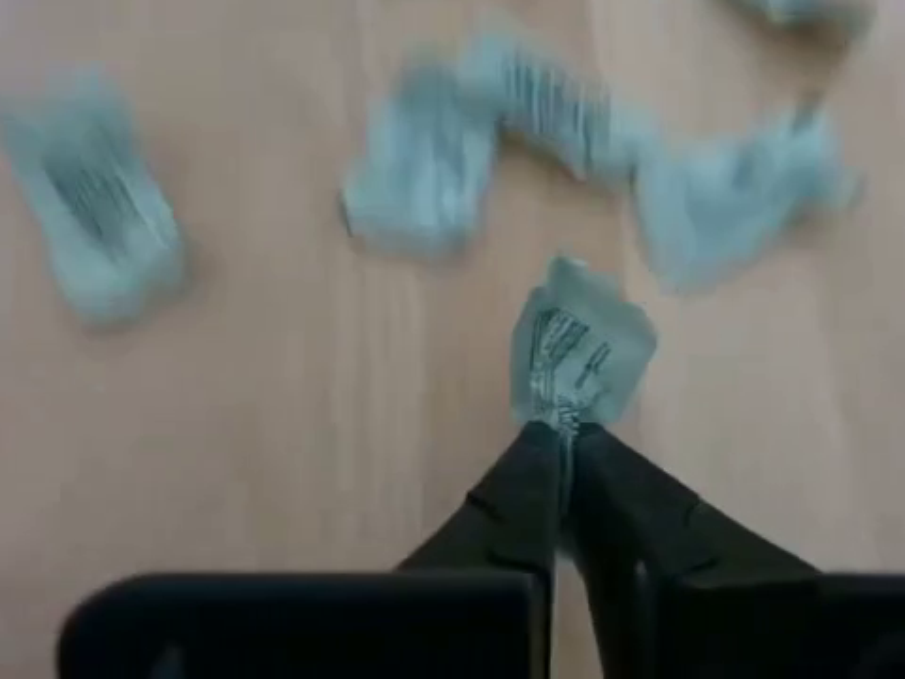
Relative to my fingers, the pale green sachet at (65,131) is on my left.
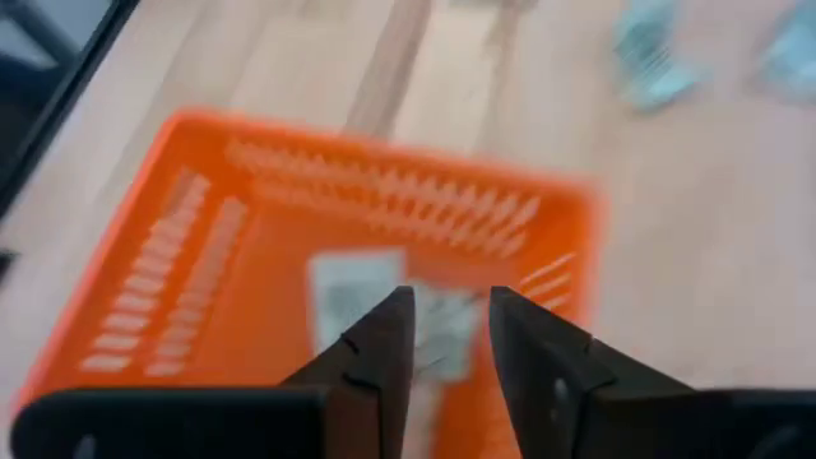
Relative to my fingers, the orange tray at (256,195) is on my left.
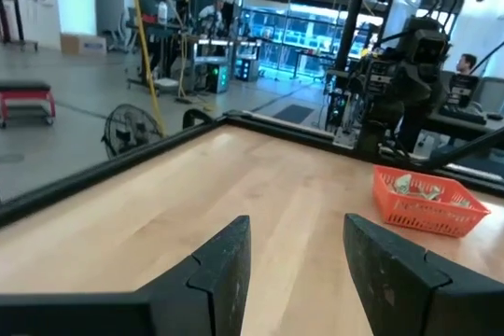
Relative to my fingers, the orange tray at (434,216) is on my right.
